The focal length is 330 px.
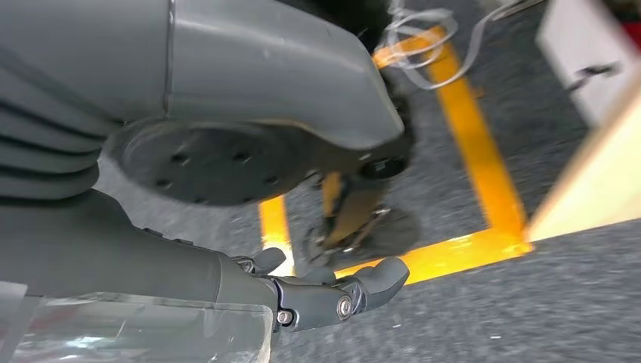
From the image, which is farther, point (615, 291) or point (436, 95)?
point (436, 95)

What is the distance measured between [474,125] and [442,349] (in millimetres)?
446

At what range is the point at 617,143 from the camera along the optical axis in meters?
0.260

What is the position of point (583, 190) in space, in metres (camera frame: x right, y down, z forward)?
(0.291, 0.004, 0.355)

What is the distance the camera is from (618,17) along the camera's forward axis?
1.695 feet

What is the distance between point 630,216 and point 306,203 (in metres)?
0.578

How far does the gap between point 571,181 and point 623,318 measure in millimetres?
326

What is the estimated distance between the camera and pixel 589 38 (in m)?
0.567

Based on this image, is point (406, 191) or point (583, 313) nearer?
point (583, 313)

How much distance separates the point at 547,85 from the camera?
657 mm

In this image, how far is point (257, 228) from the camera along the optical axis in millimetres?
788

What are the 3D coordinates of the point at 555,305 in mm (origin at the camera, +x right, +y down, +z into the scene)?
(386, 194, 525)

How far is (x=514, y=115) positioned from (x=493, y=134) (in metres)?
0.058

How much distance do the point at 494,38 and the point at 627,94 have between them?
62.3 cm

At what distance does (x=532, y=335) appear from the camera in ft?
1.711

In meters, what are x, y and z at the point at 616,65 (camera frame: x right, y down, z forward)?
(0.471, -0.192, 0.512)

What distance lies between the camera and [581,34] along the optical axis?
583mm

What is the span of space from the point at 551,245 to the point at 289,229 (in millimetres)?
512

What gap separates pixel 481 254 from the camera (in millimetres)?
597

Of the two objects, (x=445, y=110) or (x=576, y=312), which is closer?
(x=576, y=312)

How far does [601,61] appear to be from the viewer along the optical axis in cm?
54.4
